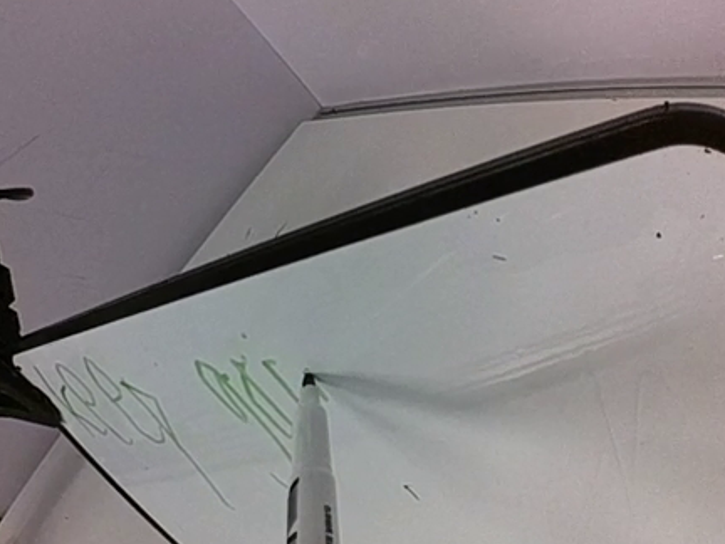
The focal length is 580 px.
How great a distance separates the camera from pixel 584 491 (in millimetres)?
131

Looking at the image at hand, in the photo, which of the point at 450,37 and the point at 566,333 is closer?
the point at 566,333

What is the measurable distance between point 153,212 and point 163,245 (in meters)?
0.047

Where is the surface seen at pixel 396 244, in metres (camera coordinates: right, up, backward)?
(0.007, 0.005, -0.111)

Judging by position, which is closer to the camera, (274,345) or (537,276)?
(537,276)

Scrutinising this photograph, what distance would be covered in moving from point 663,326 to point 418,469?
81mm

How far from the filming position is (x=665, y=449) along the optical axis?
0.371 ft

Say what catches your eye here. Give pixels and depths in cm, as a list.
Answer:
- white marker pen (306, 487): 10.9 cm

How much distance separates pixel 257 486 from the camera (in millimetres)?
197

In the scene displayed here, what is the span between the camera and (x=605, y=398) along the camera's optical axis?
113 millimetres

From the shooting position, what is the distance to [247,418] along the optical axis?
0.561 feet

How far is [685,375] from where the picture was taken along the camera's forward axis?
3.97 inches

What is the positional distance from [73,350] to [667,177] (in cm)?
20.0

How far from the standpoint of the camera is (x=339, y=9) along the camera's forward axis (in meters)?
0.640

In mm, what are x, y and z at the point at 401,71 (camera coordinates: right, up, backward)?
(50, 243, -673)

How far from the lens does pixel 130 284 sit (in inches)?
27.83

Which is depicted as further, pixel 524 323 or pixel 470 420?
pixel 470 420

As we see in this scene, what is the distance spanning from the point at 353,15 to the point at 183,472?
0.571 metres
